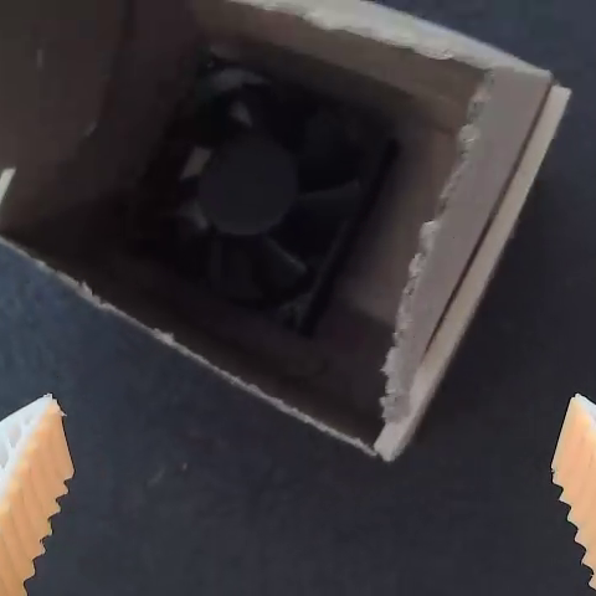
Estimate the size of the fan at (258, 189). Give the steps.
Actual size ≈ 9.6 cm
Opposite edges: (215, 291), (301, 90)
Size in the image = √((301 - 215)² + (291 - 90)²) = 219 px
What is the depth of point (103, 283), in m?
0.267
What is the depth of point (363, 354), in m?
0.287
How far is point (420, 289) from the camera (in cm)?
17.9
